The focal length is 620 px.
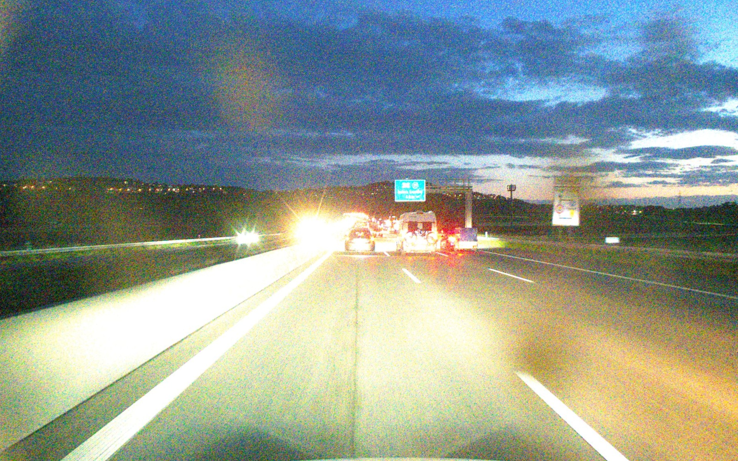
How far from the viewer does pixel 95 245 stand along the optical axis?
176ft

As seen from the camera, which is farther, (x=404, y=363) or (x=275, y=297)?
(x=275, y=297)

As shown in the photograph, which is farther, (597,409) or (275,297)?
(275,297)

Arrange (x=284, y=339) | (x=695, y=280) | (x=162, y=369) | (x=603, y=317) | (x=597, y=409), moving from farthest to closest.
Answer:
1. (x=695, y=280)
2. (x=603, y=317)
3. (x=284, y=339)
4. (x=162, y=369)
5. (x=597, y=409)

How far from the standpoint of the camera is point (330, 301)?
522 inches

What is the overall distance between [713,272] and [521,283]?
985cm

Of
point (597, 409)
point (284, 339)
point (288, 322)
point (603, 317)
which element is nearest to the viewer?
point (597, 409)

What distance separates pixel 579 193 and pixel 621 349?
41.0 metres

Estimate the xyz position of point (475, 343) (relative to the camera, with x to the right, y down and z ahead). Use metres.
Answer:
(1.47, 1.48, 8.57)

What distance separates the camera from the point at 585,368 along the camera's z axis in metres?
7.04

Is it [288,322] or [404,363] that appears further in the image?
[288,322]

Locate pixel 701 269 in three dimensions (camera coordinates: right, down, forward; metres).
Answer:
(13.00, 1.45, 24.29)

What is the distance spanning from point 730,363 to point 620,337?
6.19 feet

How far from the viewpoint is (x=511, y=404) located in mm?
5630

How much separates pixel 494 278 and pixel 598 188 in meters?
27.5

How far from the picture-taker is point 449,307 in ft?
40.8

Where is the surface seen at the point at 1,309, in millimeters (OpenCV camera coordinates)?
(-3524, 720, 6015)

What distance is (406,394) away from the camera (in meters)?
5.93

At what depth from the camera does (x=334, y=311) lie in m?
11.7

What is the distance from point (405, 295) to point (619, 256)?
21.3 m

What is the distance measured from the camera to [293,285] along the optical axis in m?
17.1

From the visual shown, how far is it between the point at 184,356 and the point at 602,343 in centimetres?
559

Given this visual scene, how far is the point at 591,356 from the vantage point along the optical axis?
774cm
